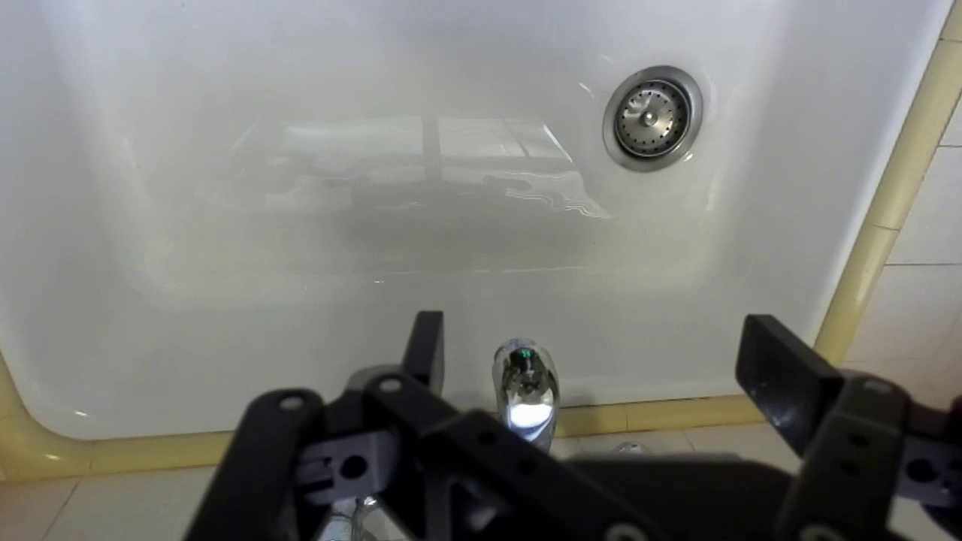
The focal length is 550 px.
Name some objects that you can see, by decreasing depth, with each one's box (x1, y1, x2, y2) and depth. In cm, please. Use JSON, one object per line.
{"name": "metal sink strainer", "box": [604, 66, 702, 171], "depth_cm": 59.1}
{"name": "white sink", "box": [0, 0, 951, 439], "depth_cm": 55.6}
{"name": "chrome faucet", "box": [492, 338, 560, 452], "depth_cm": 24.3}

